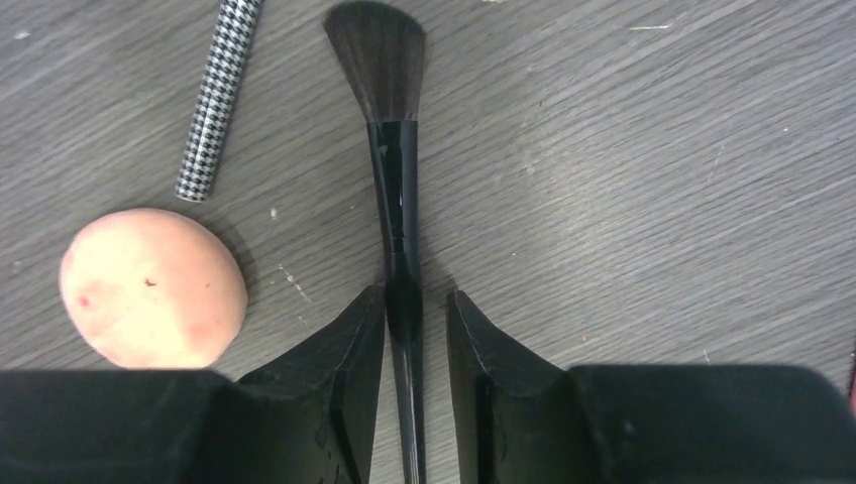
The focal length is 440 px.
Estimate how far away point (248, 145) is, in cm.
14.0
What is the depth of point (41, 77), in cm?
13.5
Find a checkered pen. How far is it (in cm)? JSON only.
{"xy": [239, 27], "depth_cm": 12.9}
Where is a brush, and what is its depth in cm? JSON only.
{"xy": [376, 35], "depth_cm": 12.9}
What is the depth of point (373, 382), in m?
0.11
